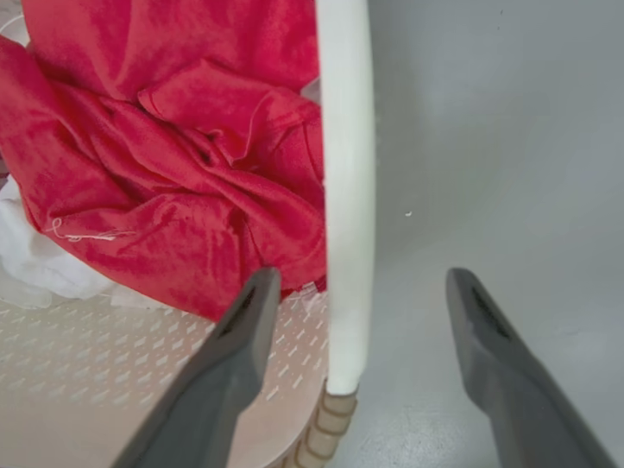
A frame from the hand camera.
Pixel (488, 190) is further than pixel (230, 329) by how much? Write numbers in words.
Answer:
Seventeen centimetres.
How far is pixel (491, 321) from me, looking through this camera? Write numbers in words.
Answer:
Nine centimetres.
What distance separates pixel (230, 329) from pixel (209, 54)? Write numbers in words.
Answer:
Sixteen centimetres.
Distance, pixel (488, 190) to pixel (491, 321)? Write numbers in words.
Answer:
Eighteen centimetres.
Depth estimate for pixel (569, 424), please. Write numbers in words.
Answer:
Six centimetres.
